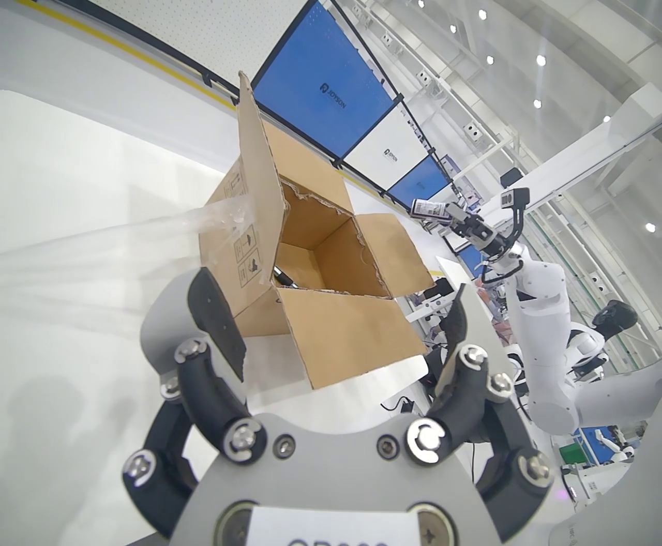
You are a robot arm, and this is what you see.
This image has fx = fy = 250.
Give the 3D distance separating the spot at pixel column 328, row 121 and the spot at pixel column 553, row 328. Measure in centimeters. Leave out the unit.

295.0

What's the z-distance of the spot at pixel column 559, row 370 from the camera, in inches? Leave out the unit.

19.3

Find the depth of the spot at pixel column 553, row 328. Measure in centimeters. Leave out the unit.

48.1

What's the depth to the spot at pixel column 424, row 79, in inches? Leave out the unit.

213.8

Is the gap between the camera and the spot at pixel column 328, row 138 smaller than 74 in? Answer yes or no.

No

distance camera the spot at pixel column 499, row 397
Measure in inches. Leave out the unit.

3.0

